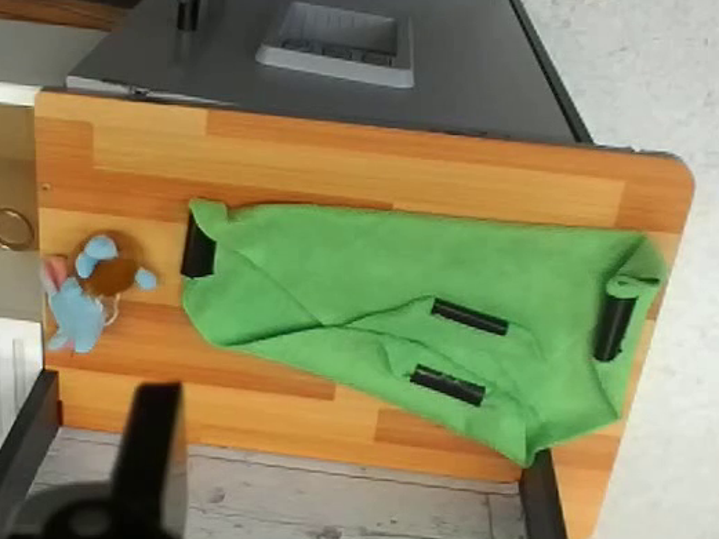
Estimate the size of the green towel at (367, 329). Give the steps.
Actual size ≈ 27.9 cm
Endpoints: (189, 315), (633, 352)
Size in pixels = √((633 − 189)² + (352 − 315)²) = 446 px
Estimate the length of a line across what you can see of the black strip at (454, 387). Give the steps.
Actual size ≈ 4.7 cm
Endpoints: (413, 373), (483, 398)
Size in pixels = √((483 − 413)² + (398 − 373)²) = 74 px
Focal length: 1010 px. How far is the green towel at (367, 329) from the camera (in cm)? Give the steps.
Depth = focal length × actual size / size in pixels = 1010 × 27.9 / 446 = 63.2 cm
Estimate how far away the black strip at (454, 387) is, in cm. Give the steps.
Depth = focal length × actual size / size in pixels = 1010 × 4.7 / 74 = 64.1 cm
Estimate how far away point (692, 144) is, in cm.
112.2
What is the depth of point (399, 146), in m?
0.612
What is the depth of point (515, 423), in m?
0.633
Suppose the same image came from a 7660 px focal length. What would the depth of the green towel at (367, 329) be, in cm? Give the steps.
Depth = focal length × actual size / size in pixels = 7660 × 27.9 / 446 = 479.2 cm
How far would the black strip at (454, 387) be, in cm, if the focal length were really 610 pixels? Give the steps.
Depth = focal length × actual size / size in pixels = 610 × 4.7 / 74 = 38.7 cm
